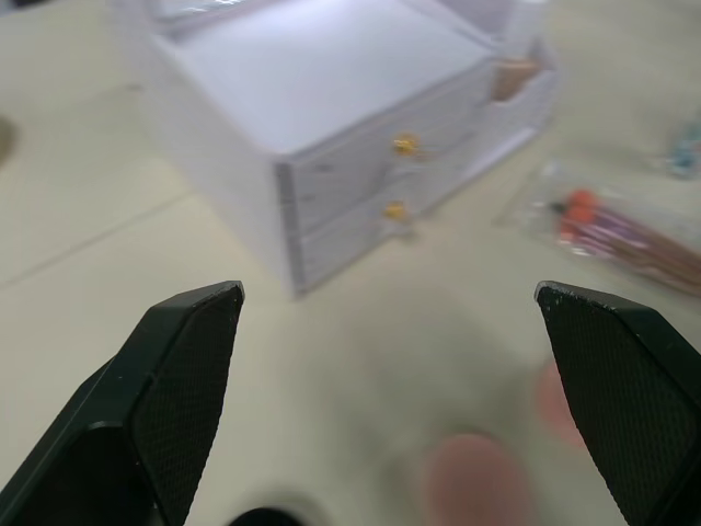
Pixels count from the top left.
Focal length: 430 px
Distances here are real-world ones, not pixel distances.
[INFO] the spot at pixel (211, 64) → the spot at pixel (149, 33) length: 3.4 centimetres.
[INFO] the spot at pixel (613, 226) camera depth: 31.8 centimetres.
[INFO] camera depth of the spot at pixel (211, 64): 24.7 centimetres.
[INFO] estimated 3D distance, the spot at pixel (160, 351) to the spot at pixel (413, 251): 26.1 centimetres.
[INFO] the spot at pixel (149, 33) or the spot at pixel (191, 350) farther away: The spot at pixel (149, 33).
